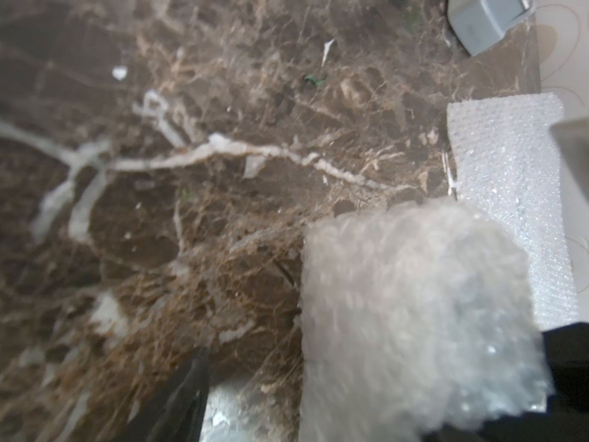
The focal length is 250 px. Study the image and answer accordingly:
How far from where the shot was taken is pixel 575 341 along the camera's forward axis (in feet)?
0.285

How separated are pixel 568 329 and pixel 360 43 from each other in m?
0.163

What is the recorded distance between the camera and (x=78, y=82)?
79mm

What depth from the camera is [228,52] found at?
4.16 inches

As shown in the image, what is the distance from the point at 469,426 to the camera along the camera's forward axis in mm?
62

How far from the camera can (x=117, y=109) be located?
0.084m

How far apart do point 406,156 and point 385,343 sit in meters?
0.142

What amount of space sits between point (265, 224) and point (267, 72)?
0.219 ft

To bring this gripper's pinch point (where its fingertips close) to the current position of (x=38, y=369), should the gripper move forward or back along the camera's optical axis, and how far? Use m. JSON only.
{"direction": "back", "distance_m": 0.023}

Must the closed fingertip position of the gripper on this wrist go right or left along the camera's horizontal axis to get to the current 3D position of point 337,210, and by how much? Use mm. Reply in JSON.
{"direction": "right", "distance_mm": 24}

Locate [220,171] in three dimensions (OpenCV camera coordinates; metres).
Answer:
(-0.031, -0.019, 0.103)

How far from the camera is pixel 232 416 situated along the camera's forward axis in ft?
0.342

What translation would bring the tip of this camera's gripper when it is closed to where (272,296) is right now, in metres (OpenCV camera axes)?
(-0.009, -0.017, 0.020)

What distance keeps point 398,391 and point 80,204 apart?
10.6cm

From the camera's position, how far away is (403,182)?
0.172 m

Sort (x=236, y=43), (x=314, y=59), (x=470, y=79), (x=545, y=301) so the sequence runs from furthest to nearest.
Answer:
(x=545, y=301) > (x=470, y=79) > (x=314, y=59) > (x=236, y=43)

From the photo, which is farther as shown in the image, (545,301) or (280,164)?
(545,301)

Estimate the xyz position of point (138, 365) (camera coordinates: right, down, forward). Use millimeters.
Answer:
(-55, 48, 86)

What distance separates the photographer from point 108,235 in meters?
0.082

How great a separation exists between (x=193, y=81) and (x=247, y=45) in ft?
0.103

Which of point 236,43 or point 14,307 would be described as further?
point 236,43

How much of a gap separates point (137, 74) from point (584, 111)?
57.2 cm

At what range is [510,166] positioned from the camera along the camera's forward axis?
26.8cm

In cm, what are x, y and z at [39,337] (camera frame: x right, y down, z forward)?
(-7.6, 3.2, 7.3)

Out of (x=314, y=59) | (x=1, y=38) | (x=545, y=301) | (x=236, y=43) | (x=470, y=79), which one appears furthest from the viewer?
(x=545, y=301)

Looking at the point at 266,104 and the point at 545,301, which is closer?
the point at 266,104

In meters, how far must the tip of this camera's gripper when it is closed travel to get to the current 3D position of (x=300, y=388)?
0.039
